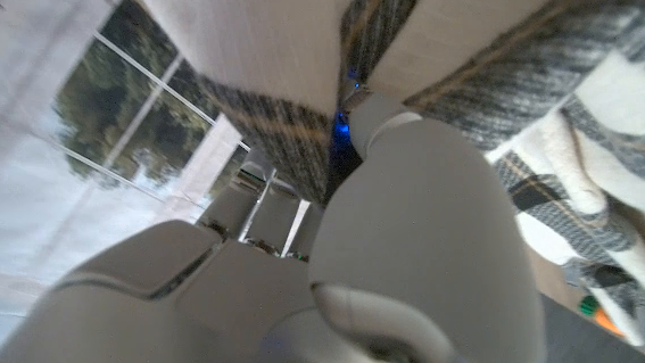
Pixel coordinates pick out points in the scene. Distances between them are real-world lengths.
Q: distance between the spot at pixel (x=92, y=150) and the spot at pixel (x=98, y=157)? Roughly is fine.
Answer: approximately 1 cm
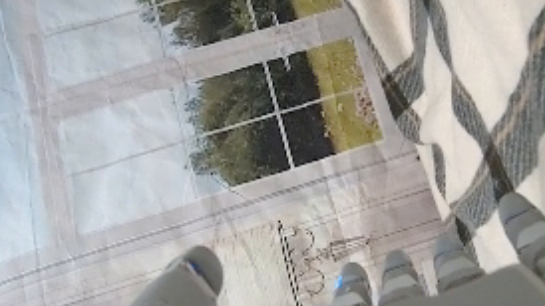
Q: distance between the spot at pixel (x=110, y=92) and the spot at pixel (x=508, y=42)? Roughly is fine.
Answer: approximately 54 cm
